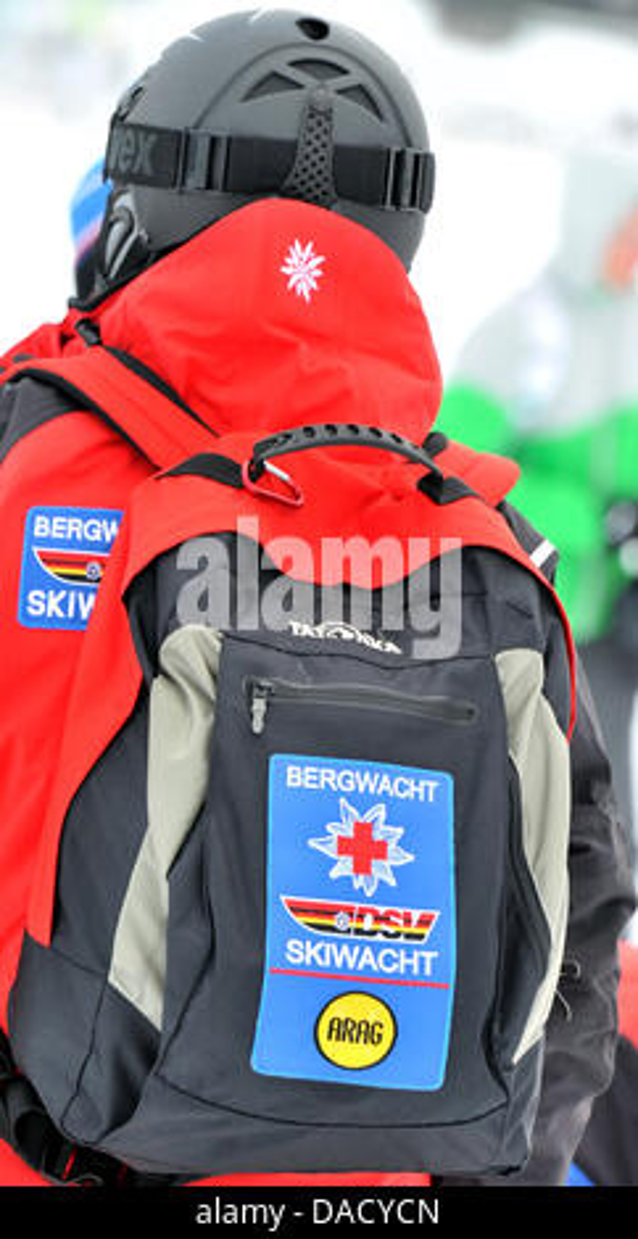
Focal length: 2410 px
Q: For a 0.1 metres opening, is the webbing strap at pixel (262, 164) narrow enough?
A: yes
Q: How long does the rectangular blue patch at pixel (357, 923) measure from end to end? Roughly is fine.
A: 0.2 metres
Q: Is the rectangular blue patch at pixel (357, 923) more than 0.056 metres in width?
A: yes
